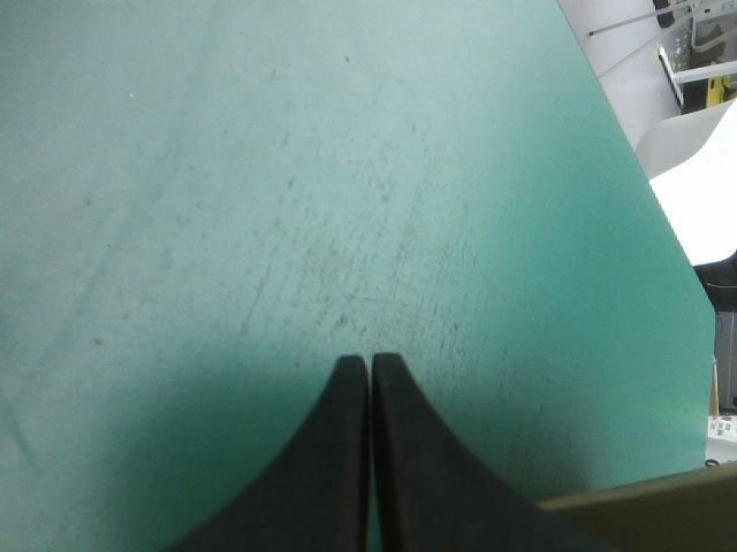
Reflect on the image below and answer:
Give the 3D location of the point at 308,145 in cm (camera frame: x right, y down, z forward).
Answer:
(-2.8, -5.2, 28.9)

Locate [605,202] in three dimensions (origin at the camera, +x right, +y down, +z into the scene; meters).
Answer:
(0.253, -0.047, 0.600)

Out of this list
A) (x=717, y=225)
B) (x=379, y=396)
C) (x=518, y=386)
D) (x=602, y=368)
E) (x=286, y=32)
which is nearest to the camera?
(x=379, y=396)

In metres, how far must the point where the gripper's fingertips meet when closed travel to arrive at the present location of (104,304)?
0.134

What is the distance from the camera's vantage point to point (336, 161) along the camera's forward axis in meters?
0.304

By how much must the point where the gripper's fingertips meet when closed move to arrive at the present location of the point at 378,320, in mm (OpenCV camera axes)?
(7, 10, 206)

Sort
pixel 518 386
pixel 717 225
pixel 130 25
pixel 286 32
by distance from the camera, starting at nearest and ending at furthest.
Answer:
pixel 130 25
pixel 286 32
pixel 518 386
pixel 717 225

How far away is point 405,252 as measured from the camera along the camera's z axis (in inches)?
13.64

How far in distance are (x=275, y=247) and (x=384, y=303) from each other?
0.283ft

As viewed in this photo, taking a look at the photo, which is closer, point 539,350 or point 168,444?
point 168,444

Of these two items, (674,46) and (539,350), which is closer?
(539,350)

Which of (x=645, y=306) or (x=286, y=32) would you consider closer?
(x=286, y=32)

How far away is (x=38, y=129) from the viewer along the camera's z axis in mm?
197

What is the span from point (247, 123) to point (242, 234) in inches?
2.00

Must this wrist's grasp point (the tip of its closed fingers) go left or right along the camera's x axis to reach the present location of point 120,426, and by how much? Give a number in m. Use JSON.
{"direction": "left", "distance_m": 0.093}

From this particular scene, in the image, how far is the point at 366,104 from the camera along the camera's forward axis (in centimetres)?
32.3

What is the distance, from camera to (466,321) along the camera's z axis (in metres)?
0.397

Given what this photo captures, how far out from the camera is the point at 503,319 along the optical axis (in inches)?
17.17

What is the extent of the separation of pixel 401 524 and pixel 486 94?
15.58 inches

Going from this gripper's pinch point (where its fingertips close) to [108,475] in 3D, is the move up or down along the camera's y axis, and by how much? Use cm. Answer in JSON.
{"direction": "down", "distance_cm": 5.2}

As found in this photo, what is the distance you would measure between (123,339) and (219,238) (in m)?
0.057

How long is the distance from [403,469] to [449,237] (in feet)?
1.031

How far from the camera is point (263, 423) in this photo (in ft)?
0.865

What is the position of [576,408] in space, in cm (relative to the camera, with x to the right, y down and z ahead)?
(19.7, 15.0, 53.3)

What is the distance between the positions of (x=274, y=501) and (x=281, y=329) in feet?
0.680

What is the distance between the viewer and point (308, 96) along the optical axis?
0.949ft

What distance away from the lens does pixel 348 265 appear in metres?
0.309
